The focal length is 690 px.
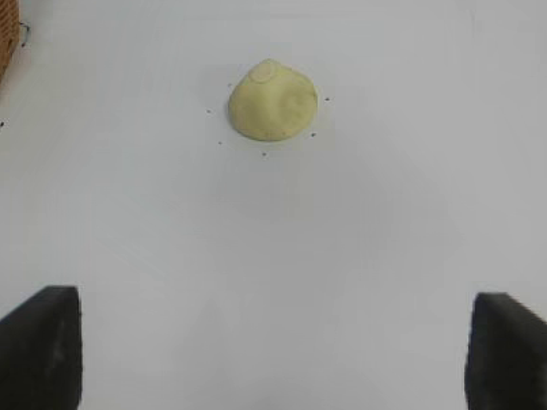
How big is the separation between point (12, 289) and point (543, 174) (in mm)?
345

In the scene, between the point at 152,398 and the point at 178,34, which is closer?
the point at 152,398

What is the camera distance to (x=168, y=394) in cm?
38.3

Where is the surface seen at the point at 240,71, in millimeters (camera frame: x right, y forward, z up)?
(-26, 541, 105)

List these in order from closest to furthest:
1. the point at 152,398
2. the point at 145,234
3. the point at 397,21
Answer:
the point at 152,398, the point at 145,234, the point at 397,21

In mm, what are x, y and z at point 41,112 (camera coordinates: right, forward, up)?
(-176, 525, 71)

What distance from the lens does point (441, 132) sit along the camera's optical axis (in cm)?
48.9

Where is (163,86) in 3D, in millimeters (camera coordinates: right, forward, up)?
(-85, 535, 92)

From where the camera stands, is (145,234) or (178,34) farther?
(178,34)

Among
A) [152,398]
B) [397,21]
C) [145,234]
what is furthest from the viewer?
[397,21]

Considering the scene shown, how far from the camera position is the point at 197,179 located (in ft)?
1.559

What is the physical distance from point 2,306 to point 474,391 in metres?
0.363

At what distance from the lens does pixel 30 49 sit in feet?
1.877

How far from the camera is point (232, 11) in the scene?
1.937 ft

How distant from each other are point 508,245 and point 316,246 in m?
0.116

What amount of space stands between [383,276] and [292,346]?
70 millimetres

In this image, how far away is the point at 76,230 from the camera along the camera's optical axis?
45.5cm

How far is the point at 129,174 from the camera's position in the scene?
481 mm

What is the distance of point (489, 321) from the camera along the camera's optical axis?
0.370 ft

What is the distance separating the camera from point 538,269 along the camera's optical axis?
0.417m

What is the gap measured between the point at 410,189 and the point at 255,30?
204 mm

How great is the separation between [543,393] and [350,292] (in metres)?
0.320

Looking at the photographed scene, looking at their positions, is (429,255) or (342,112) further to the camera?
(342,112)
